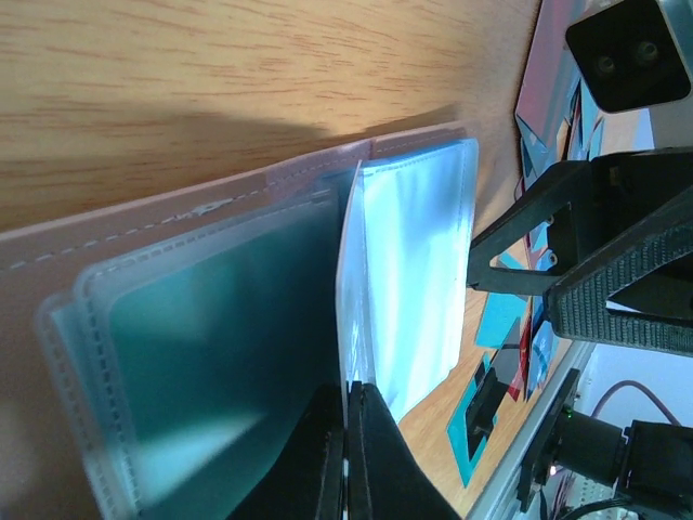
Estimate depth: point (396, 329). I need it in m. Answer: 0.132 m
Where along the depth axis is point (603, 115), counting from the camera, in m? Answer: 0.358 m
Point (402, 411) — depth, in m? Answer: 0.150 m
